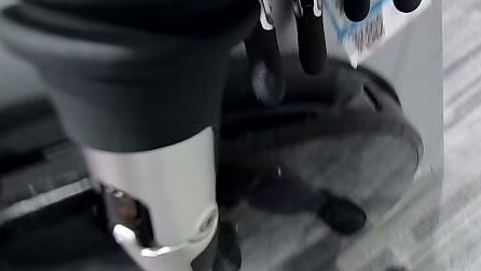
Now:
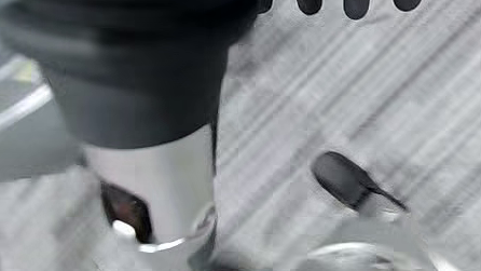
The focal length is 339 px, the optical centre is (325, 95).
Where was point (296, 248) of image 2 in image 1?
out of view
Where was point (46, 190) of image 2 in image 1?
out of view
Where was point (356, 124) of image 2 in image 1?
out of view
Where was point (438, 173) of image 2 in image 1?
out of view
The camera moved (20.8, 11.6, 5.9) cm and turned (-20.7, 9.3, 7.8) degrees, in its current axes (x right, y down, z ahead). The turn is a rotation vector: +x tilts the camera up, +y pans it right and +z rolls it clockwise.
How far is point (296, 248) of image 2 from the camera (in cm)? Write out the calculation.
In image 1: out of view, so can't triangulate
Estimated depth ~ 61.8 cm
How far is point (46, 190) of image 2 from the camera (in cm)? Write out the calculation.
In image 1: out of view, so can't triangulate
Estimated depth ~ 71.4 cm
